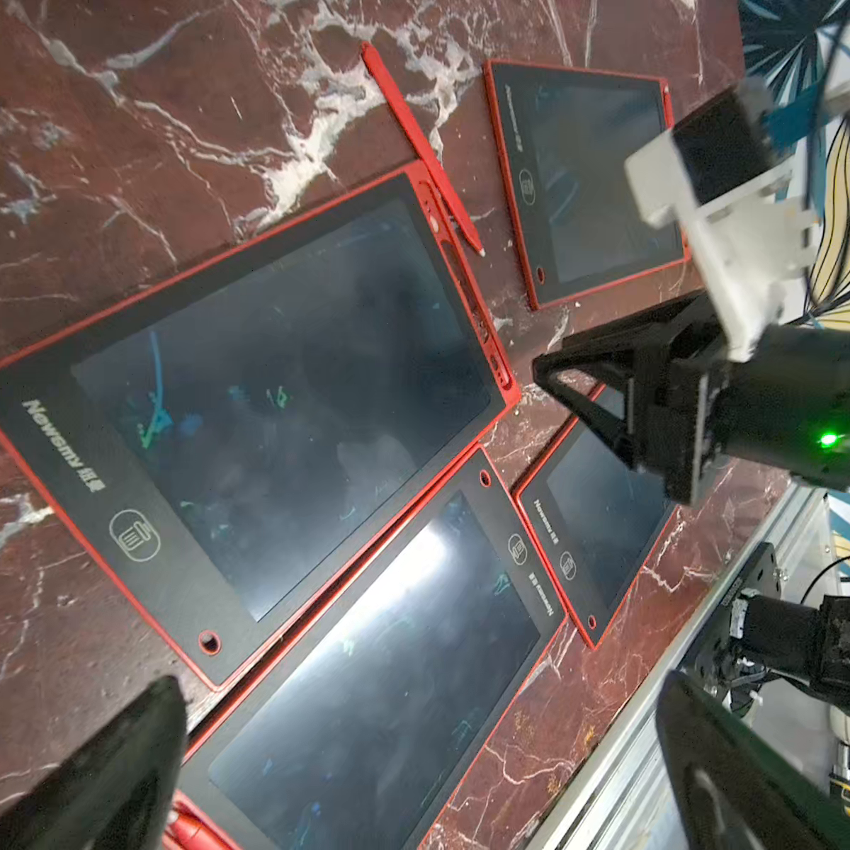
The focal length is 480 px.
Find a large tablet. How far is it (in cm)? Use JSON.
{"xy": [230, 426], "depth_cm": 20.4}
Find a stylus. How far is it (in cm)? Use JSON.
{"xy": [404, 116], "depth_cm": 25.5}
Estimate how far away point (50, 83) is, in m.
0.169
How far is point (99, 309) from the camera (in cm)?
17.9
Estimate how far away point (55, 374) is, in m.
0.169
